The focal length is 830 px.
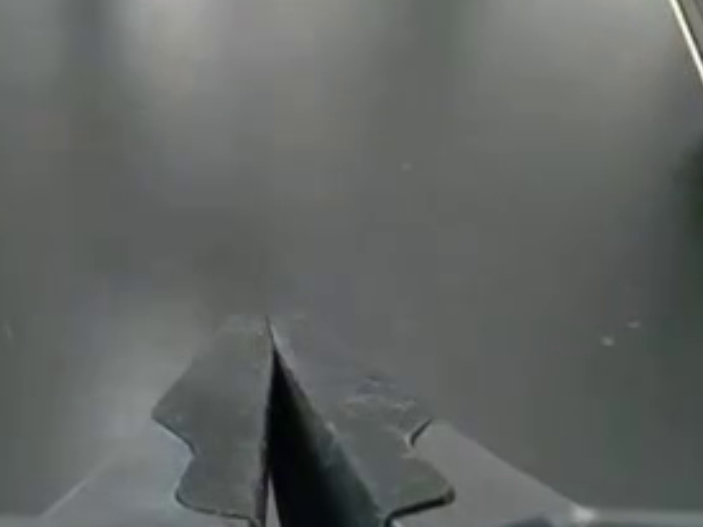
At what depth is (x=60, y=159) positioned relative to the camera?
13.06 inches

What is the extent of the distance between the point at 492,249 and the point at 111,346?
0.159 metres

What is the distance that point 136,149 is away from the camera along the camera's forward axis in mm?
341

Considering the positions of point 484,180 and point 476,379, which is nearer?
point 476,379

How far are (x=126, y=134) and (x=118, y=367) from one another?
0.106 meters

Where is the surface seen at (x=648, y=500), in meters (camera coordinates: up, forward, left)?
(-0.082, 0.317, -0.101)

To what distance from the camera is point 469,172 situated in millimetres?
371

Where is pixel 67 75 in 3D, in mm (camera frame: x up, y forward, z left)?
(84, 353, 127)

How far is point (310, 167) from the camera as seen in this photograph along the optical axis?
0.355m

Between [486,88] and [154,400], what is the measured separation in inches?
8.36

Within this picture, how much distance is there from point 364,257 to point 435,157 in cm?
6.3

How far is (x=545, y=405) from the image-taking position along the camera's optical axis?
1.069 feet

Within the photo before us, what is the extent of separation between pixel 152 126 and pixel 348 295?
0.112m

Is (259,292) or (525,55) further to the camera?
(525,55)

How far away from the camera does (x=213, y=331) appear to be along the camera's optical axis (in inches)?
12.25

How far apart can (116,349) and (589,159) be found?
223 millimetres

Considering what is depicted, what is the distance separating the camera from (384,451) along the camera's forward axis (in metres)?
0.071

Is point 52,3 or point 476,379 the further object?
point 52,3

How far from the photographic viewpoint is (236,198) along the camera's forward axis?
1.117 feet

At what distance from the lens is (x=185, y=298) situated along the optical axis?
0.315 metres

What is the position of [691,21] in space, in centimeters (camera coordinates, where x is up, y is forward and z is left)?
(12.2, 44.5, -16.8)
